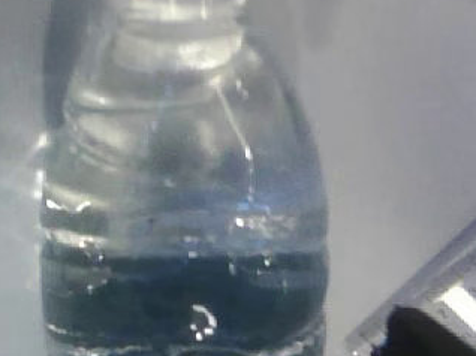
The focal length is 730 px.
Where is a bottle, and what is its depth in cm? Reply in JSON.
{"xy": [184, 208], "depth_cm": 13.1}
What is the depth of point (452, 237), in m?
0.191
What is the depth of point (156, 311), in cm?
13.3
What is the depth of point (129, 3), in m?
0.163
